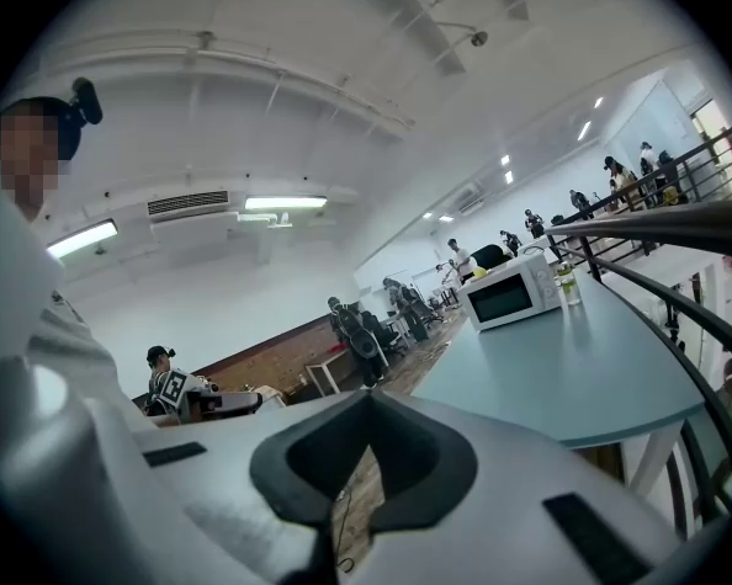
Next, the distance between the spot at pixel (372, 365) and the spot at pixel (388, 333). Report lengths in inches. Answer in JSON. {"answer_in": 38}
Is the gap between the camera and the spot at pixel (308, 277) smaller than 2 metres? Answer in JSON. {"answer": false}
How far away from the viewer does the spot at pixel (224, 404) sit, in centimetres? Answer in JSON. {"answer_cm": 23}
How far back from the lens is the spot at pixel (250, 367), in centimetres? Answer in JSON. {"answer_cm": 252}
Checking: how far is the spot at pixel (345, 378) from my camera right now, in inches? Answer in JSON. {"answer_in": 130}
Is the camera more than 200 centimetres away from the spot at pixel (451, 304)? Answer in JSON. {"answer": true}
